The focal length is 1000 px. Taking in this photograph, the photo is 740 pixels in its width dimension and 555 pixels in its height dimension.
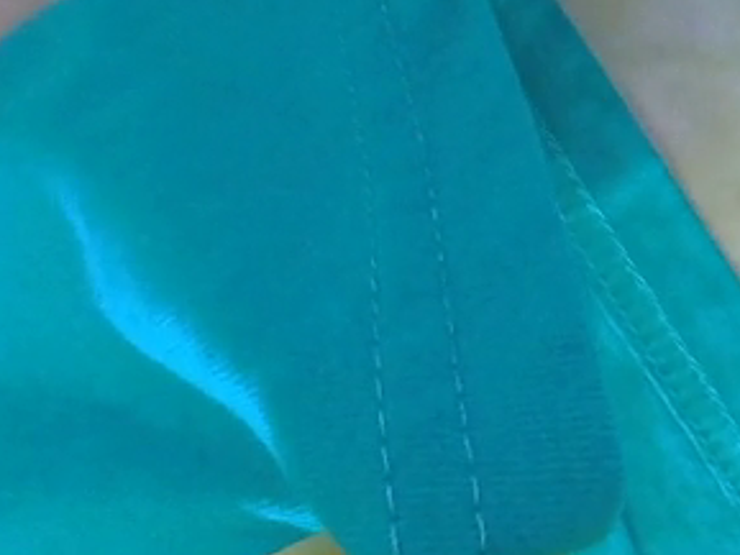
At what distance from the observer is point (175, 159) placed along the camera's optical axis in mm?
139

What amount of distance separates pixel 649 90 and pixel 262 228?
2.34 inches

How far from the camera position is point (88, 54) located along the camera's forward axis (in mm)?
152

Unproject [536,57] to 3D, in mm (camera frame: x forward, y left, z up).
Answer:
(142, -24, 32)

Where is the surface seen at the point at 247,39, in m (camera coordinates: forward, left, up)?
(0.140, 0.017, 0.034)

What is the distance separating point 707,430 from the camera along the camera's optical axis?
0.144 meters

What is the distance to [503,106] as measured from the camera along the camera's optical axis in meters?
0.124

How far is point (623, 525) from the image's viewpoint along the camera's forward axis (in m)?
0.148

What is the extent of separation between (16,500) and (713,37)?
126mm

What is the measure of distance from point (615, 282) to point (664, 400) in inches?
0.72

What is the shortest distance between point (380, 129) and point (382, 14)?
0.018 meters

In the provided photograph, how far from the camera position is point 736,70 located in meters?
0.138

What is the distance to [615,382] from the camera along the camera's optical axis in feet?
0.478

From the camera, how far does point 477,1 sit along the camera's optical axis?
0.431 ft

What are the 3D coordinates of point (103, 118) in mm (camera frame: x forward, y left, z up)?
(146, 39, 24)

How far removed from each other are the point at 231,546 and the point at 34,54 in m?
0.082

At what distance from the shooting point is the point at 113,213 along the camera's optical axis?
0.142 metres

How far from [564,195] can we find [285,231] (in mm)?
43
